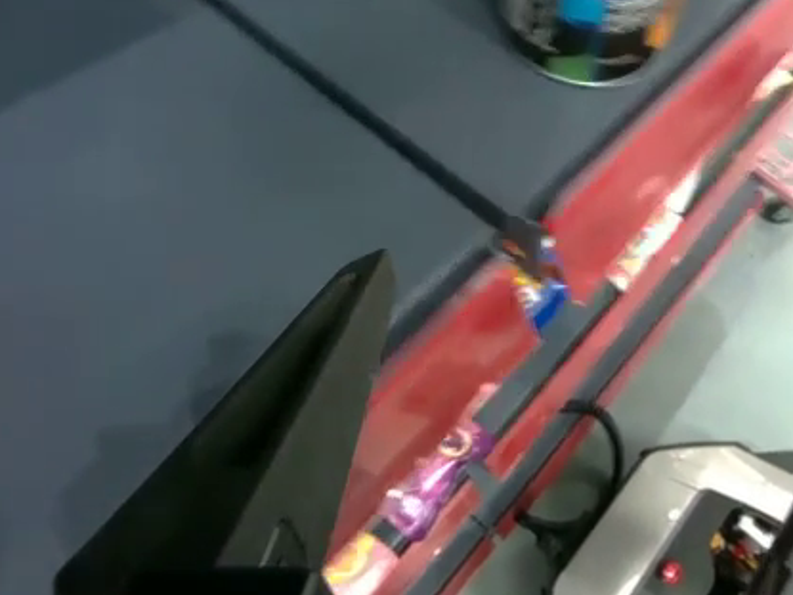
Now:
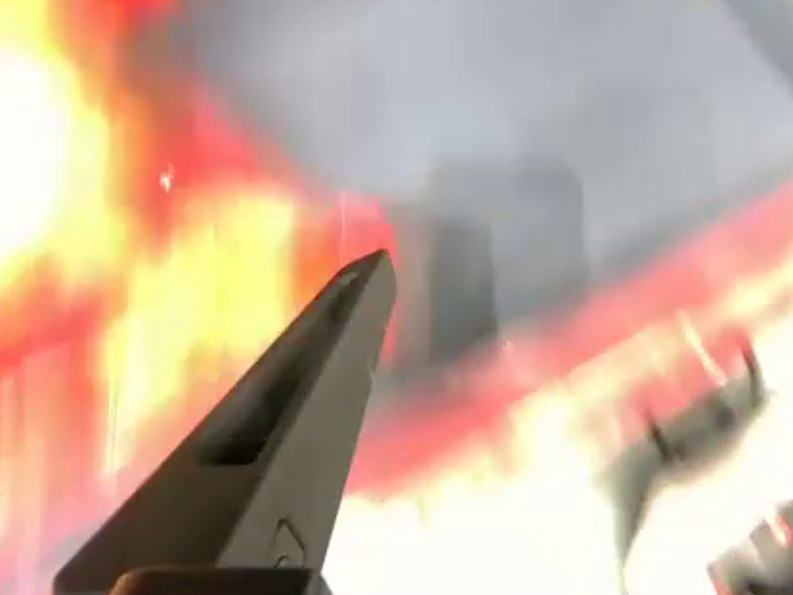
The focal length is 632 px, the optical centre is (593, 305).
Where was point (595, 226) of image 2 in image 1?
hidden
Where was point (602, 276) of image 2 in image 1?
hidden
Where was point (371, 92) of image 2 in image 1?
out of view
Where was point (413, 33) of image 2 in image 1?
out of view
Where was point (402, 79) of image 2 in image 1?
out of view
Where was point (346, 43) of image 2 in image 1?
out of view
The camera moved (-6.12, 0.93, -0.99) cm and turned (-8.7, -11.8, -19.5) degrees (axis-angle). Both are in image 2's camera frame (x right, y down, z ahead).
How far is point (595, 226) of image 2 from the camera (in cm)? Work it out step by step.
Match in image 1: hidden, so can't triangulate
Depth ≈ 18.8 cm
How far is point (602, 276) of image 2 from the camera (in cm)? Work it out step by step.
Match in image 1: hidden, so can't triangulate
Depth ≈ 18.6 cm
